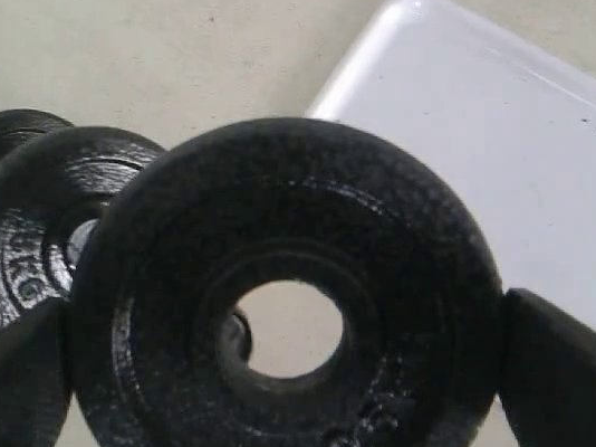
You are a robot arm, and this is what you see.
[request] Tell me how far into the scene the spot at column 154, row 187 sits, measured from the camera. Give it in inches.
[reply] 3.9 in
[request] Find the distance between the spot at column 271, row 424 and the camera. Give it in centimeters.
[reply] 10.8 cm
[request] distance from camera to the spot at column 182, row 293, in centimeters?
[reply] 10.3 cm
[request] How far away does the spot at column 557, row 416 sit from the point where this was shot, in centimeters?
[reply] 10.0 cm
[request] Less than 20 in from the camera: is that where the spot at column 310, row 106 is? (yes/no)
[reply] Yes
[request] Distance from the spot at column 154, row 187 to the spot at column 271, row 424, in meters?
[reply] 0.050 m
